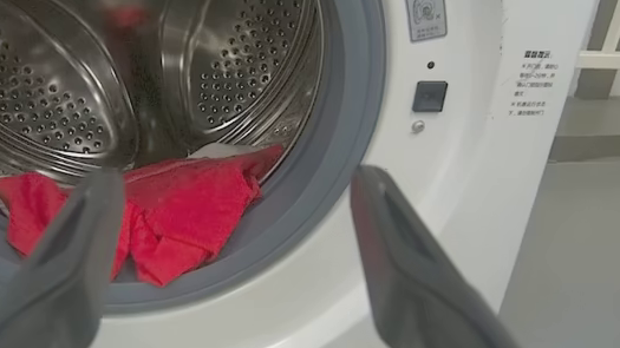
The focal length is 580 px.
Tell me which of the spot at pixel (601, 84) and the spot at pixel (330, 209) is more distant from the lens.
The spot at pixel (601, 84) is the farther one.

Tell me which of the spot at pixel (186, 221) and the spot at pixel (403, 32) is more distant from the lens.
The spot at pixel (186, 221) is the farther one.

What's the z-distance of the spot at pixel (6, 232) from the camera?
It's about 37.2 cm away.

